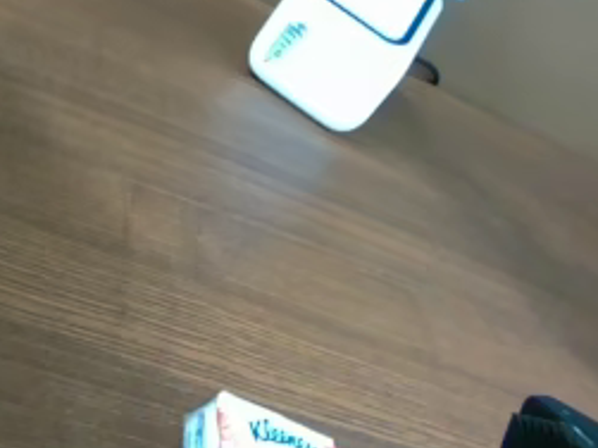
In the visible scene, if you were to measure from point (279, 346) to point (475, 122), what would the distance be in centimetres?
39.9

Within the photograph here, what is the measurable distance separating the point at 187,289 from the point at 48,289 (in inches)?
2.65

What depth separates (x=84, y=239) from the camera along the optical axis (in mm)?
319

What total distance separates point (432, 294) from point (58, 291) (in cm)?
23.1

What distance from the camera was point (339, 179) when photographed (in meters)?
0.49

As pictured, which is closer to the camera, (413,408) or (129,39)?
(413,408)

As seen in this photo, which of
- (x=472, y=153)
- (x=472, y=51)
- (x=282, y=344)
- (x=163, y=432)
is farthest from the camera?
(x=472, y=51)

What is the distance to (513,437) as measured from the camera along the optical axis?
0.10m

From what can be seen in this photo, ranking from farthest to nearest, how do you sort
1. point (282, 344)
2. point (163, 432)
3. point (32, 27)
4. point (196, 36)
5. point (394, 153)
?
1. point (394, 153)
2. point (196, 36)
3. point (32, 27)
4. point (282, 344)
5. point (163, 432)

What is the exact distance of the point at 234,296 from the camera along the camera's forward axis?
0.35 metres

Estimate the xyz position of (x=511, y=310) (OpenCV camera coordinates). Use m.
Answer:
(0.119, 0.050, 0.494)

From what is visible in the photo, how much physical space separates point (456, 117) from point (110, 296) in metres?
0.43

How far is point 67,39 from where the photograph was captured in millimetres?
419

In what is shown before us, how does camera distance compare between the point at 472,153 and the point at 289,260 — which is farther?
the point at 472,153

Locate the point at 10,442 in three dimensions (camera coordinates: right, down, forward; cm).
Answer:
(-9.1, 7.0, 23.8)

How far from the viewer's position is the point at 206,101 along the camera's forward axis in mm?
457

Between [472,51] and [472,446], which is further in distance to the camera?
[472,51]

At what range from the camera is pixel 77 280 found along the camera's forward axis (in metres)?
0.30

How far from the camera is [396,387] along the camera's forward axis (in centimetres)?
37.8

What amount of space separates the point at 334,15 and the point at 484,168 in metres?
0.20

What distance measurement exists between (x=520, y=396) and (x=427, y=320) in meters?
0.06

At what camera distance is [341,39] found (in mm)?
497

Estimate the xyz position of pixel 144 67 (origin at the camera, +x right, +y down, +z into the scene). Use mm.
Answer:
(-90, -91, 443)
